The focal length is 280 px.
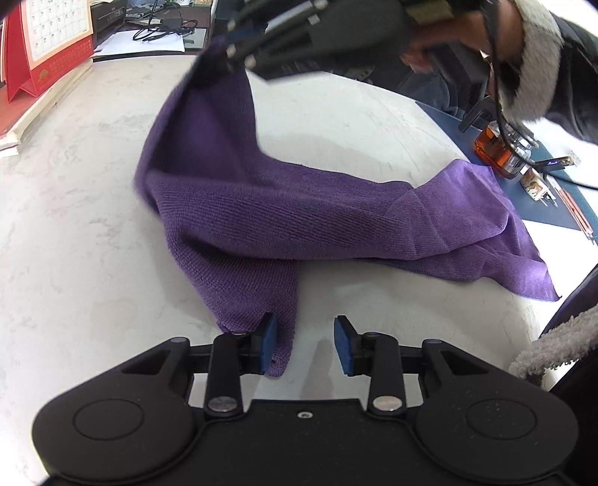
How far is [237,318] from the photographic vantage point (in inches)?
5.73

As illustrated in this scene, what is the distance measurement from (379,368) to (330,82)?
537 millimetres

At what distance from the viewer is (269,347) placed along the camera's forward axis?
4.49 inches

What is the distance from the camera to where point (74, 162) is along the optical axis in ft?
0.621

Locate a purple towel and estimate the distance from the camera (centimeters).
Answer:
[261,209], 14.4 centimeters

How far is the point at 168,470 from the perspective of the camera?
0.035 m

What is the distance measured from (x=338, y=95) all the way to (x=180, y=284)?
424 millimetres

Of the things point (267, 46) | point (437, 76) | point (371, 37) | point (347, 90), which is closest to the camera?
point (371, 37)

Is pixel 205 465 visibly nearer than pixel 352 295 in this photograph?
Yes

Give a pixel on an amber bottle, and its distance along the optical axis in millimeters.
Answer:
(497, 149), 466 millimeters

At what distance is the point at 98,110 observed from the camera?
0.239 meters

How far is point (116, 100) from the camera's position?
0.848ft

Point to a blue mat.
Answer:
(552, 209)

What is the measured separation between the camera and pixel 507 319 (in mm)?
248

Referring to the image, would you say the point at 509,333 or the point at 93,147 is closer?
the point at 93,147

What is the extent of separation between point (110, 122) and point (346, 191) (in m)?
0.278

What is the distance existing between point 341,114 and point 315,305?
320mm

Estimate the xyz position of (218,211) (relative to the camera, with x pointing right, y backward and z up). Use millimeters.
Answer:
(-45, -137, 23)

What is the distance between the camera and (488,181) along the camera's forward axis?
0.419 metres

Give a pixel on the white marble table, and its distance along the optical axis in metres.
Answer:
[75, 224], 0.161 metres

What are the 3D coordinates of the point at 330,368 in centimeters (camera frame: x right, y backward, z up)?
(1.6, -16.8, -7.2)
